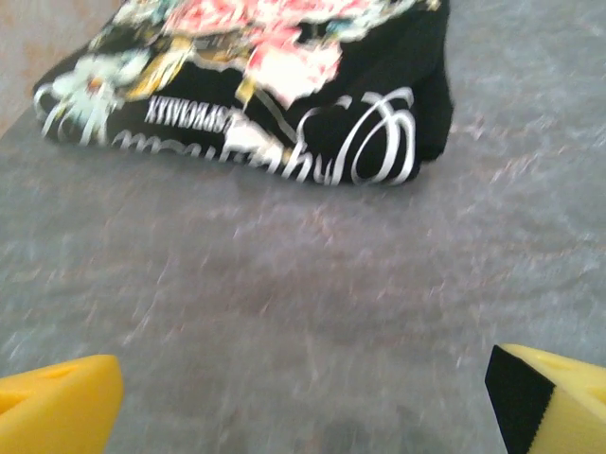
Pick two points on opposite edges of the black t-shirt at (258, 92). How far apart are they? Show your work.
Physical size ≈ 23.3 cm
Edges: (34, 92), (448, 92)
Apparent size = 448 − 34 = 414 px
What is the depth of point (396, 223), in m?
0.189
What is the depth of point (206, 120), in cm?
19.0
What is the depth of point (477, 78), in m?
0.242
